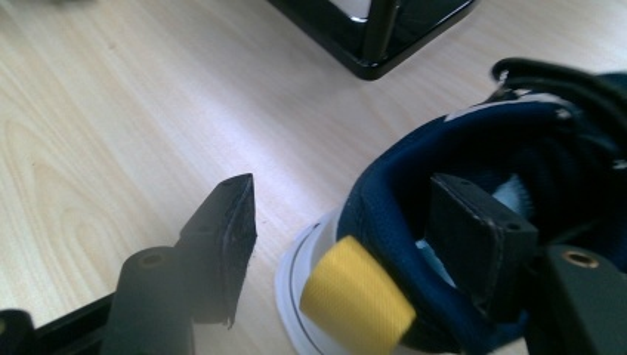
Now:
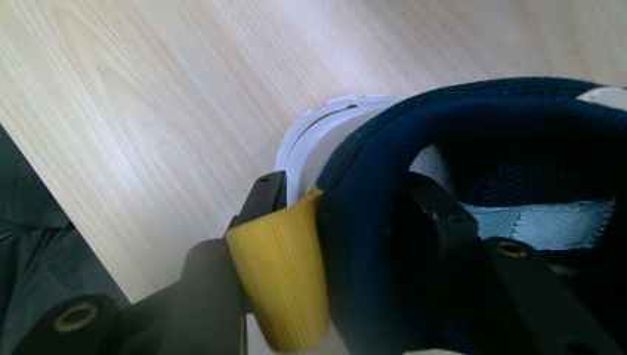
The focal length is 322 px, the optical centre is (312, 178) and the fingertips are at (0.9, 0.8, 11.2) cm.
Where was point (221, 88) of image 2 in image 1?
[150, 176]
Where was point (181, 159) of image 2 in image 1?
[99, 240]
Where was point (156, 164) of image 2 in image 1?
[69, 248]
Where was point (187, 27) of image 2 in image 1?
[128, 132]
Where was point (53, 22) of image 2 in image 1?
[1, 131]
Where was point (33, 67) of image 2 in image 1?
out of view
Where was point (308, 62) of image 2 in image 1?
[230, 156]
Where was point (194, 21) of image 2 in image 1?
[135, 128]
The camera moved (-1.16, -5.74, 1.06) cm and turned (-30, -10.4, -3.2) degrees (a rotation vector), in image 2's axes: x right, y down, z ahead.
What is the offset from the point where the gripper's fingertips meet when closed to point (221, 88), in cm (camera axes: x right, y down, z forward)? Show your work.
Same point in image 1: (150, 176)
Lens distortion: small
With the camera's turn undone = (150, 176) rotated by (30, 10.4, 3.2) degrees = (205, -12)
Shift in y = -12 - 88 = -100 px
Pixels from centre = -12 - 178 = -190 px
Depth = (focal length × move down - pixels from centre × move ahead) / shift = (322 × (-5.74) - (-190) × 1.06) / (-100) = (-1848.28 - (-201.4)) / (-100) = -1646.88 / (-100) = 16.5 cm
Right of the camera = (x - centre x) × depth / focal length = (221 - 312) × 16.5 / 322 = -4.7 cm
Down from the camera = (y - centre y) × depth / focal length = (88 - 178) × 16.5 / 322 = -4.6 cm
Offset = (right, down, depth) - fingertips = (-4.7, -4.6, 16.5) - (0.9, 0.8, 11.2) = (-5.6, -5.4, 5.3) cm
Would closing now pinch that exact spot? no
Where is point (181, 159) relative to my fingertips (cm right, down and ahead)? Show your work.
Same point in image 1: (99, 240)
Lens distortion: small
With the camera's turn undone = (99, 240) rotated by (30, 10.4, 3.2) degrees = (170, 58)
Shift in y = 58 - 159 = -101 px
Pixels from centre = 58 - 178 = -120 px
Depth = (focal length × move down - pixels from centre × move ahead) / shift = (322 × (-5.74) - (-120) × 1.06) / (-101) = (-1848.28 - (-127.2)) / (-101) = -1721.08 / (-101) = 17.0 cm
Right of the camera = (x - centre x) × depth / focal length = (181 - 312) × 17.0 / 322 = -6.9 cm
Down from the camera = (y - centre y) × depth / focal length = (159 - 178) × 17.0 / 322 = -1.0 cm
Offset = (right, down, depth) - fingertips = (-6.9, -1.0, 17.0) - (0.9, 0.8, 11.2) = (-7.8, -1.8, 5.8) cm
Would closing now pinch that exact spot? no
